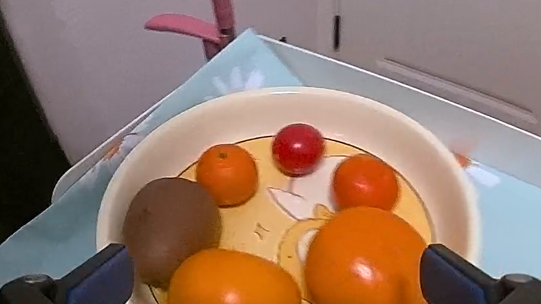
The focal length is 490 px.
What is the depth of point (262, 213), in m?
0.28
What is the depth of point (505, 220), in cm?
27.5
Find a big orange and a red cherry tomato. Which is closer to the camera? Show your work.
Big orange: pixel (363, 259), depth: about 20.3 cm
Red cherry tomato: pixel (297, 146), depth: about 29.3 cm
Depths: 20.3 < 29.3
Answer: big orange
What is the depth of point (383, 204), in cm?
26.2
